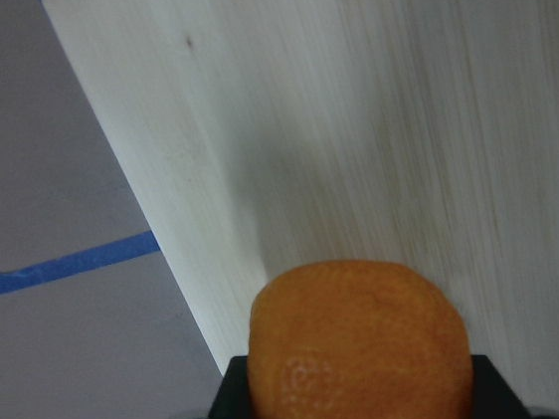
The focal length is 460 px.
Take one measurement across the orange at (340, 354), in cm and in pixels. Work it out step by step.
Physical size ≈ 6.6 cm
Endpoints: (249, 354), (469, 354)
Size in the image = 469 - 249 = 220 px
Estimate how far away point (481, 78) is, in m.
0.141
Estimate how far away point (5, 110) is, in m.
0.172
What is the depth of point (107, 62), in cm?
15.2
